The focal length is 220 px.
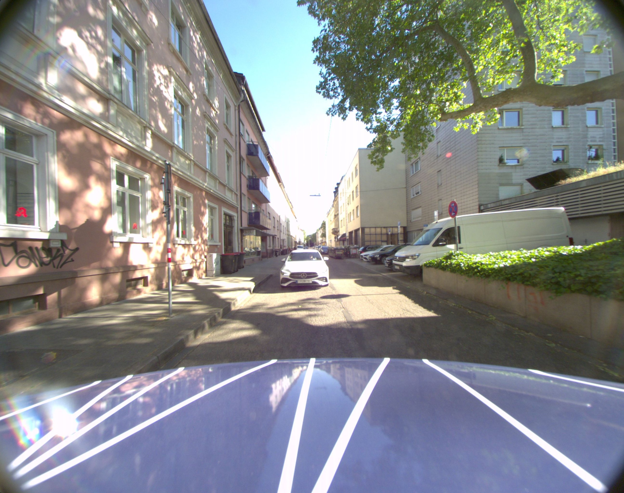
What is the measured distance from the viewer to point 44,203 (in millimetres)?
4114

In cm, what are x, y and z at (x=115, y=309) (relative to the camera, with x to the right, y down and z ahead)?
(-484, 148, 536)

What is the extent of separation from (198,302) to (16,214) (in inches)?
150

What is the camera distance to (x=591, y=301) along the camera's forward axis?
128 inches

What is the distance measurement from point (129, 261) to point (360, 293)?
7031 millimetres

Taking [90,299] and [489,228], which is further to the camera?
[489,228]

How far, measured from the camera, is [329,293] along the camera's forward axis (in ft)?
25.5

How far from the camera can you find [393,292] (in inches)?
306

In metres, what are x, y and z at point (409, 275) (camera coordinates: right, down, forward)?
(3.91, 1.06, 8.90)

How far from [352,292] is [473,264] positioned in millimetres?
3667

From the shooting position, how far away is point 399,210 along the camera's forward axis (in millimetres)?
28124

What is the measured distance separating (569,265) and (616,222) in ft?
31.5

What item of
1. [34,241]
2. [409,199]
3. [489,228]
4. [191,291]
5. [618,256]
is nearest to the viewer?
[34,241]

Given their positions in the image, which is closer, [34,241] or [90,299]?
[34,241]

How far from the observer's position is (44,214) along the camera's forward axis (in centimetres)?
409

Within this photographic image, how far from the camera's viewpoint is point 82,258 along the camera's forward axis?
15.6 feet

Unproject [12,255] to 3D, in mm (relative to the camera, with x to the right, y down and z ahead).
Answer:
(-4986, 101, 3635)

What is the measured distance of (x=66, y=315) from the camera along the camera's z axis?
4.36 metres

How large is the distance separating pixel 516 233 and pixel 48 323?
13876 millimetres

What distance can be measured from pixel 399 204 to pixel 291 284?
24.7 meters

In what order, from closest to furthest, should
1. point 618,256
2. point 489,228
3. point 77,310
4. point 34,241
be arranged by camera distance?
point 34,241 < point 77,310 < point 618,256 < point 489,228

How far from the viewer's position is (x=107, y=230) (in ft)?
17.7

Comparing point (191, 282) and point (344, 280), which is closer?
point (191, 282)
